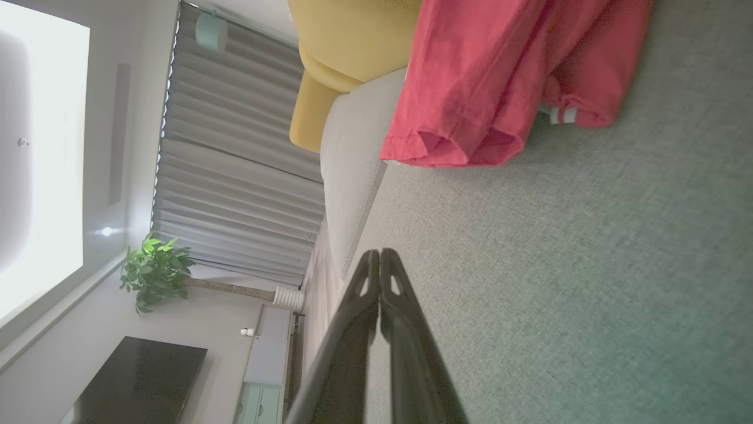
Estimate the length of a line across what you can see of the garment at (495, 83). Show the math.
Actual size ≈ 13.2 cm
Edge pixels: (405, 83), (628, 83)
Apparent size = 628 − 405 = 223 px
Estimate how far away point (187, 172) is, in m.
3.572
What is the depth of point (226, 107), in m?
3.393
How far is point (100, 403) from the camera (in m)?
2.008
